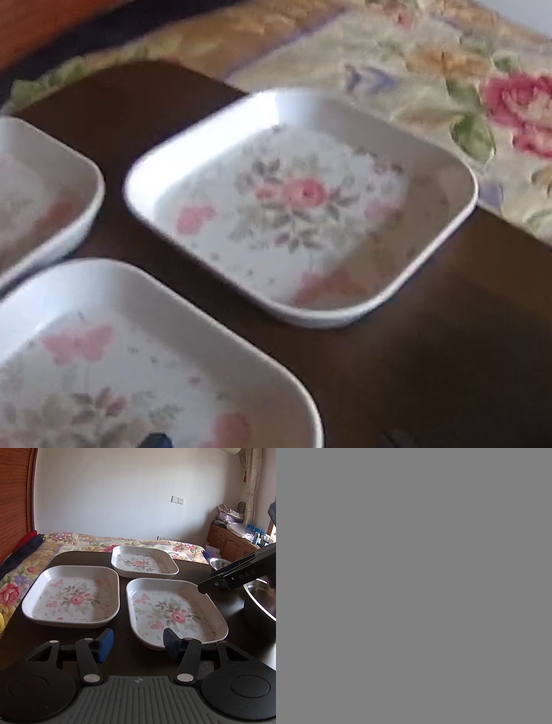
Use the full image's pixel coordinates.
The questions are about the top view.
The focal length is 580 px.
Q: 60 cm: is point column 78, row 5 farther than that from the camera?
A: Yes.
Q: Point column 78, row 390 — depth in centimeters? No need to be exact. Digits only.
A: 22
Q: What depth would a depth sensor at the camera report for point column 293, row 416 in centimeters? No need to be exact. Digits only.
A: 20
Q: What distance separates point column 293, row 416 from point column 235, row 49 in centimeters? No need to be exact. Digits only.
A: 83
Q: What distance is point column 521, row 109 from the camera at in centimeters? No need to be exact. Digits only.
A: 92
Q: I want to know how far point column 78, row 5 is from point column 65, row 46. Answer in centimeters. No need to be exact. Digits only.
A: 14
